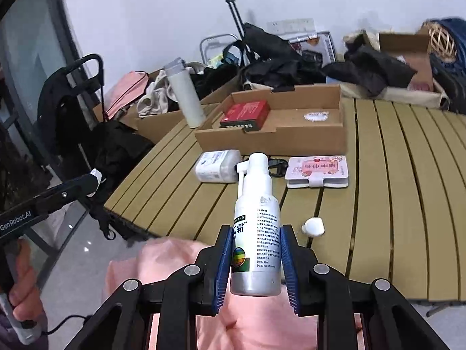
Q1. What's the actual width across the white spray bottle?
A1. 1 in

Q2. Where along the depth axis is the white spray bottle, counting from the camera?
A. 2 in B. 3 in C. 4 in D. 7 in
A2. C

